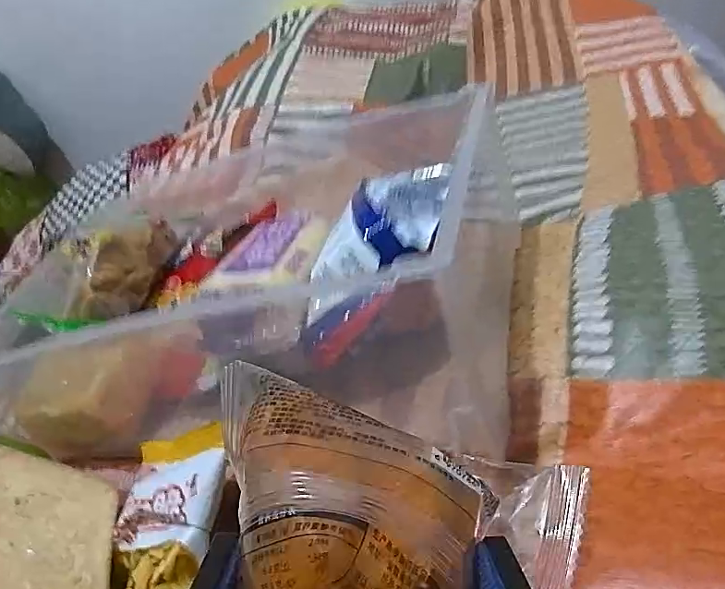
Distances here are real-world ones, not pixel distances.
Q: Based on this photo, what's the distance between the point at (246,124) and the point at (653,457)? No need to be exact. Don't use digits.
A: fifty-one centimetres
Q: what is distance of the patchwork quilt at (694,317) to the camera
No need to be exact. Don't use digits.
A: eighteen centimetres
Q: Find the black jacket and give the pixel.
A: black jacket not found
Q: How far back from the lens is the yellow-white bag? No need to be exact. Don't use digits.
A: seventeen centimetres
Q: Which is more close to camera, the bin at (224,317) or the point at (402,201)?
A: the bin at (224,317)
